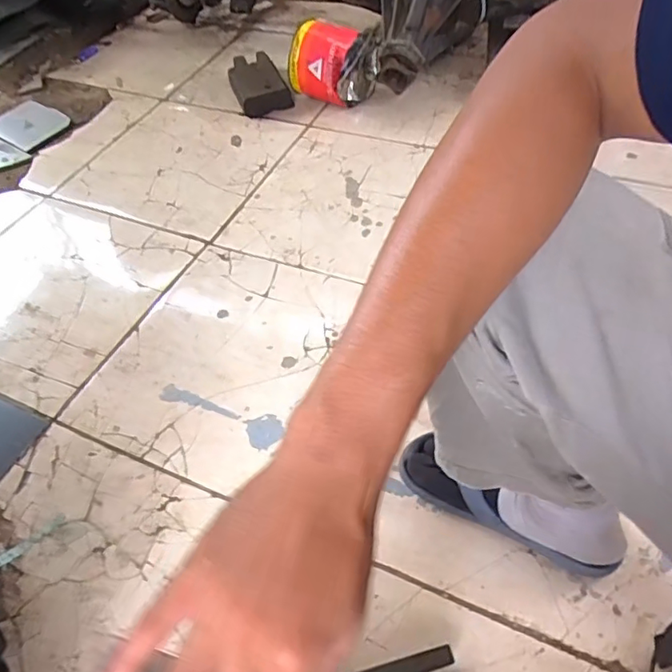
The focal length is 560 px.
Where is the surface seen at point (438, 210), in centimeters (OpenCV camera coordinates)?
(4.8, -5.9, 26.1)

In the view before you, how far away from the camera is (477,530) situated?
654 mm

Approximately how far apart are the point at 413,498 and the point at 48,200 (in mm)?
925

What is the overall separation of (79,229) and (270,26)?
89.5 centimetres

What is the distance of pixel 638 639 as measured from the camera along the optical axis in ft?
1.87

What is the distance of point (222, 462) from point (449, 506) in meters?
0.30

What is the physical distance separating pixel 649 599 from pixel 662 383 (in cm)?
38.2

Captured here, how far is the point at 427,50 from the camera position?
4.213 ft

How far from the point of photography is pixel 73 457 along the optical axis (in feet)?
2.52

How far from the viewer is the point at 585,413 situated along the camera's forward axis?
355 millimetres

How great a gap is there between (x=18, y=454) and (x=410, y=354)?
28.38 inches

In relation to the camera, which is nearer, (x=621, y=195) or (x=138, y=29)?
(x=621, y=195)

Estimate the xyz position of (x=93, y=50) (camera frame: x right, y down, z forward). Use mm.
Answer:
(-662, -777, 1521)

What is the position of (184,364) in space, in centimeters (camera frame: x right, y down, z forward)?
(-23.1, 4.3, 85.2)

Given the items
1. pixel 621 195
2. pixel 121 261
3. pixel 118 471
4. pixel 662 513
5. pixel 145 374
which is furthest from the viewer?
pixel 121 261

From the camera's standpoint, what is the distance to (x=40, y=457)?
0.77 meters

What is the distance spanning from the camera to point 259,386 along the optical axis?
2.661 ft

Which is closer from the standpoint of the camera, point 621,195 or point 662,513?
point 621,195

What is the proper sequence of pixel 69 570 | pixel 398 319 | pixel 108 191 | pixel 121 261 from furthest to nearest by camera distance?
1. pixel 108 191
2. pixel 121 261
3. pixel 69 570
4. pixel 398 319

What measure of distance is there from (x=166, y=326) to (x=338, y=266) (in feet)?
1.00

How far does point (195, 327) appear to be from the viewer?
2.934 ft

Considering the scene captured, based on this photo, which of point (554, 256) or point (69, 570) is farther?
point (69, 570)

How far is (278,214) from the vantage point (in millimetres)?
1066
